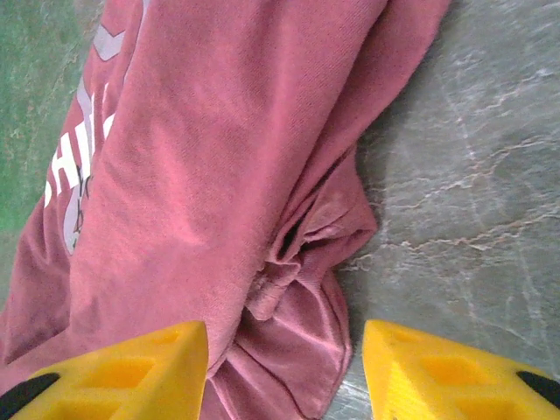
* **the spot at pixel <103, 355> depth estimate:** 2.8 inches
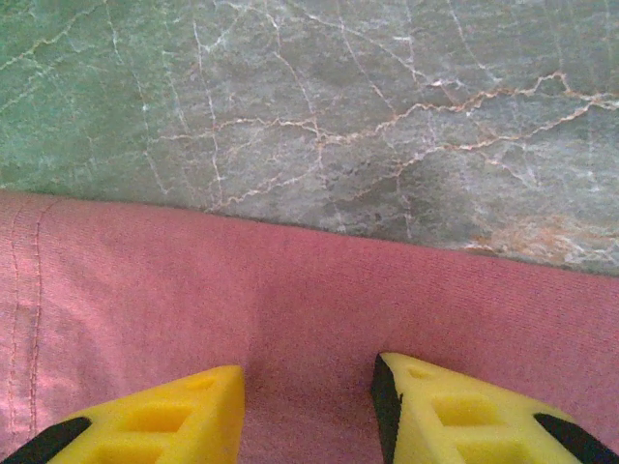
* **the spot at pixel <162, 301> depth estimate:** 3.9 inches
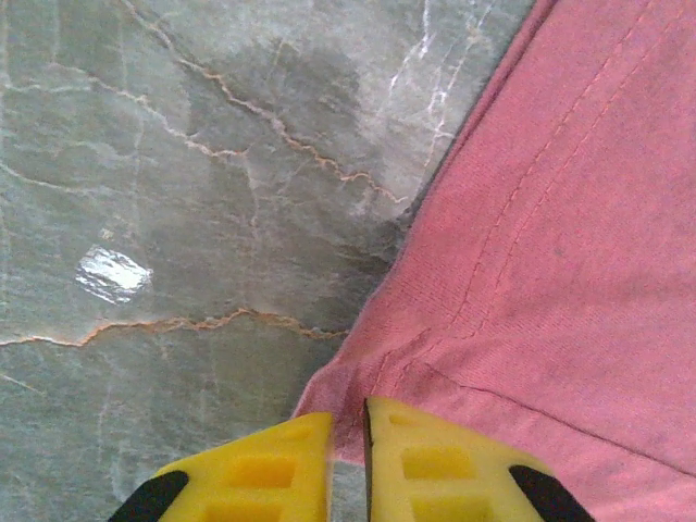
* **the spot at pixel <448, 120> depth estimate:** 3.3 inches
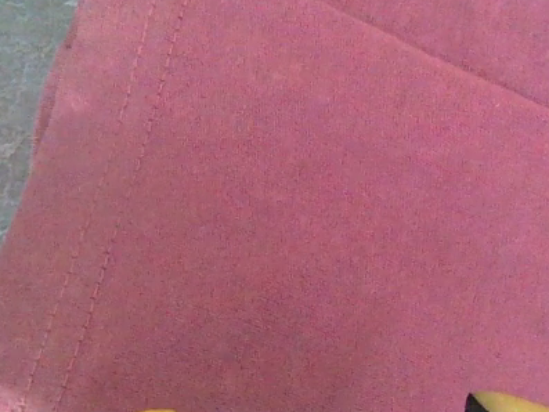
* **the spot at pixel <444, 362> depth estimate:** 5.3 inches
